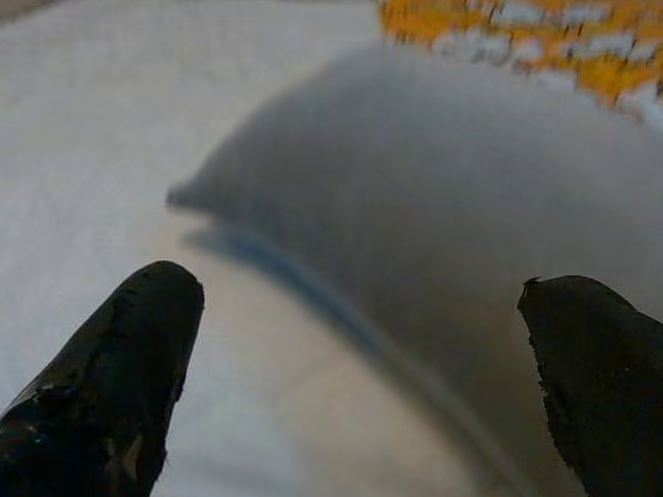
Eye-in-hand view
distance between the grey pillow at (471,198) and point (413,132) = 58 mm
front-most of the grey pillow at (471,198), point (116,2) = The grey pillow at (471,198)
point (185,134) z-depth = 567 mm
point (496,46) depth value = 838 mm
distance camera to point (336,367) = 309 mm
